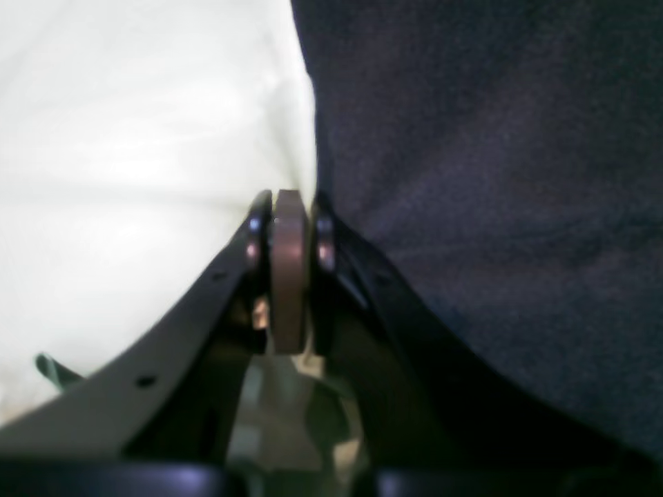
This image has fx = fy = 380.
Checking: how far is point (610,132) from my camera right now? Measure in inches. 4.6 inches.
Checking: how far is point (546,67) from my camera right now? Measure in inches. 4.6 inches.
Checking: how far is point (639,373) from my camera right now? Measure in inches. 4.6 inches.
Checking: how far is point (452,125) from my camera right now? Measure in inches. 4.7 inches.
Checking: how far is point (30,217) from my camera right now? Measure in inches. 5.3 inches.
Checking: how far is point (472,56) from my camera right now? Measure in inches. 4.6 inches.
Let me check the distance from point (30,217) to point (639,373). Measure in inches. 8.3 inches.
